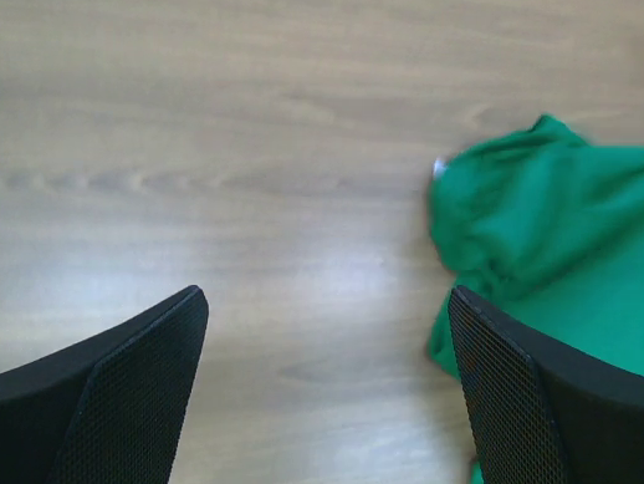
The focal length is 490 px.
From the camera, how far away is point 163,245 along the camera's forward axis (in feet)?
1.19

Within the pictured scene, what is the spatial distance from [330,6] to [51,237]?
296mm

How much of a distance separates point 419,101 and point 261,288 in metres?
0.22

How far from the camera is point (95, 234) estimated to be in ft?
1.15

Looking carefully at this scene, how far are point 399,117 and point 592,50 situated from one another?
0.26 metres

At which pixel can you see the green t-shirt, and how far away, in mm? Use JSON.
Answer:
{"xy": [592, 243], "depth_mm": 365}

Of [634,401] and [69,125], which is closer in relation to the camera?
[634,401]

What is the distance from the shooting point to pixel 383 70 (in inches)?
17.13

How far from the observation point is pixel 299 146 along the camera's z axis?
0.40m

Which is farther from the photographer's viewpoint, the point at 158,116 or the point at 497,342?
the point at 158,116

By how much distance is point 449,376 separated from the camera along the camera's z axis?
406 millimetres

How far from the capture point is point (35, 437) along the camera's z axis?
7.1 centimetres

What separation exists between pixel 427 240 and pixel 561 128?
0.16 meters

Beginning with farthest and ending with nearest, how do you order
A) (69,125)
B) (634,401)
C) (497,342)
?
(69,125)
(497,342)
(634,401)

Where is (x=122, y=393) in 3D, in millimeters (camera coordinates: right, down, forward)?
(-39, 30, 97)

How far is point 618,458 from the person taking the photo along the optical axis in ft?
0.19

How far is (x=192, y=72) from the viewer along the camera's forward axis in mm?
387

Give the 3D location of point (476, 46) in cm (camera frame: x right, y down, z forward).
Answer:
(15.3, -19.3, 46.9)
